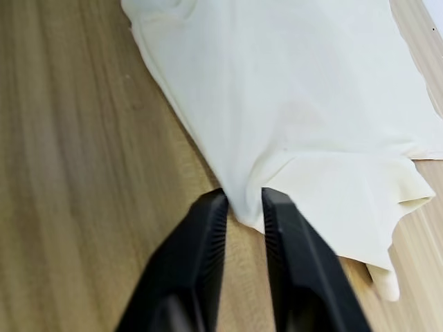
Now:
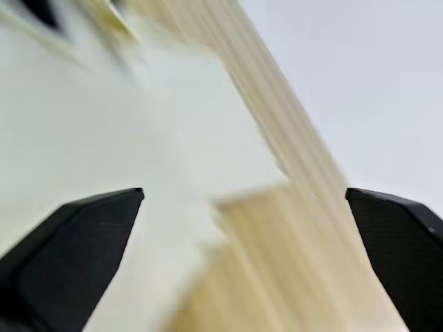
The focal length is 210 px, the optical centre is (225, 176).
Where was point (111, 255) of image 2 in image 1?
on the gripper
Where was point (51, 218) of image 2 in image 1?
on the gripper
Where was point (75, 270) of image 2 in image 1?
on the gripper
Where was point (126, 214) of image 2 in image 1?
on the gripper
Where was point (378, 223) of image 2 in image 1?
on the gripper
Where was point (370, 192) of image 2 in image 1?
on the gripper
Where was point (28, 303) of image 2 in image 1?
on the gripper
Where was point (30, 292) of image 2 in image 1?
on the gripper
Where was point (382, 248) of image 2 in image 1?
on the gripper
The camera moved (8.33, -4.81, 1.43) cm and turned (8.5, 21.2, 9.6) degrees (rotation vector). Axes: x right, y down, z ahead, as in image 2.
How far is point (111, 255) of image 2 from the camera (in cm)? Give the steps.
Match in image 1: it moves with the camera, so can't triangulate
Depth ≈ 7.3 cm
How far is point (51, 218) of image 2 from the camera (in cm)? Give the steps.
Match in image 1: it moves with the camera, so can't triangulate
Depth ≈ 6.0 cm
